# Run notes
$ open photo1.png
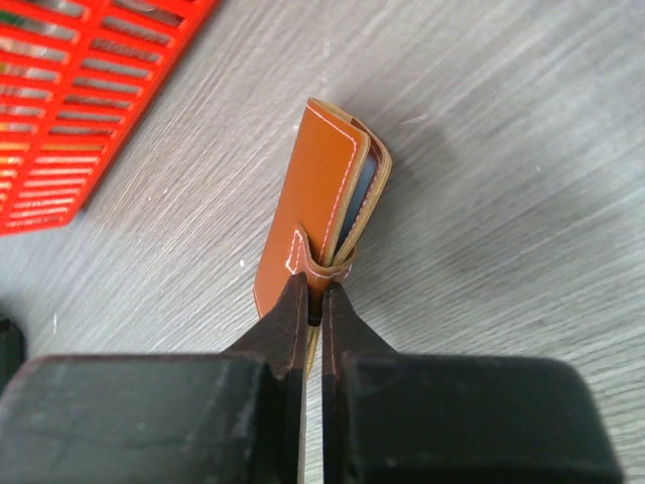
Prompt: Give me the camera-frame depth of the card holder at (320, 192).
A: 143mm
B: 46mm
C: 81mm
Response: A

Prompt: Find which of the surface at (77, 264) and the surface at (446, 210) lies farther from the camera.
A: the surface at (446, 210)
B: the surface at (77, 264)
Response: B

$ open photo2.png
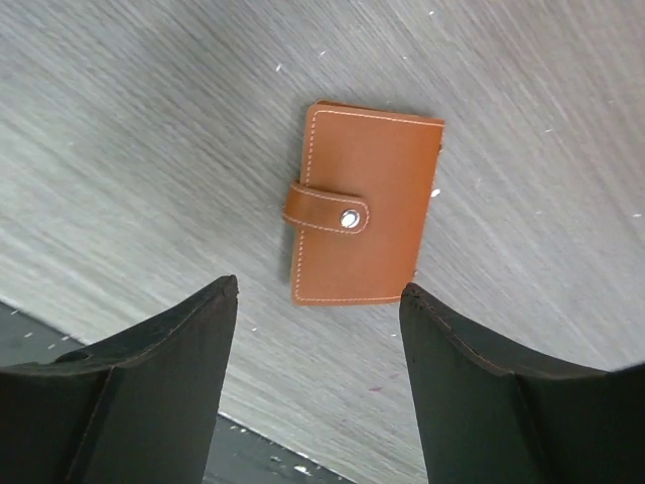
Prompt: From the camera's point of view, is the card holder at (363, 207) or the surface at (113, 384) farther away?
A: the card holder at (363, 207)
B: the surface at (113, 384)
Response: A

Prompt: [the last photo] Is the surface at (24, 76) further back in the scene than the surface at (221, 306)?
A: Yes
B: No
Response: A

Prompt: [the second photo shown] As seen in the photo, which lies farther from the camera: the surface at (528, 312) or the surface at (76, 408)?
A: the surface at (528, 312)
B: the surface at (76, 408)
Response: A

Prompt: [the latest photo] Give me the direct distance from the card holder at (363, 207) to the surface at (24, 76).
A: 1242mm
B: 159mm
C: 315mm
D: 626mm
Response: B

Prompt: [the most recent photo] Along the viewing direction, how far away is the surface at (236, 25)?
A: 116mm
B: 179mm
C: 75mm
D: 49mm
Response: B

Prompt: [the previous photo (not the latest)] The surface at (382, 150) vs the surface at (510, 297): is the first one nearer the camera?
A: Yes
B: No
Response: A

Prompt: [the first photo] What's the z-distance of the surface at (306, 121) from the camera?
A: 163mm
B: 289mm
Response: A

